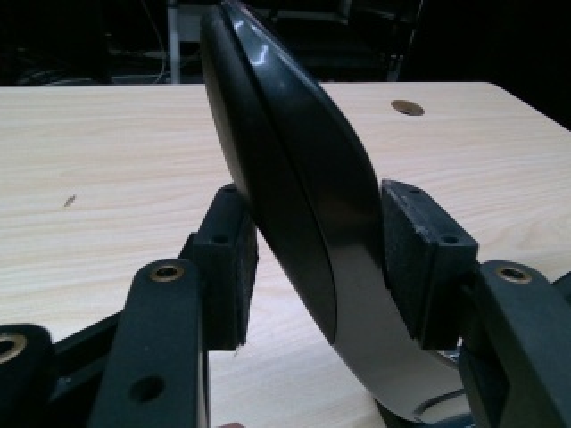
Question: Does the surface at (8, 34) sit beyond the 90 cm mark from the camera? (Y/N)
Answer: Y

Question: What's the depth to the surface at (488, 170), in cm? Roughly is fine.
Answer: about 47 cm

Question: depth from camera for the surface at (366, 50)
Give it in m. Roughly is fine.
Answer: about 1.32 m

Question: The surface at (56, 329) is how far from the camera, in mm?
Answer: about 245 mm

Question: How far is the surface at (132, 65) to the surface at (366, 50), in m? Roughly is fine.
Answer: about 1.17 m

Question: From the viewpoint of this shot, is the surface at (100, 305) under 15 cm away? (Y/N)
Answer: N

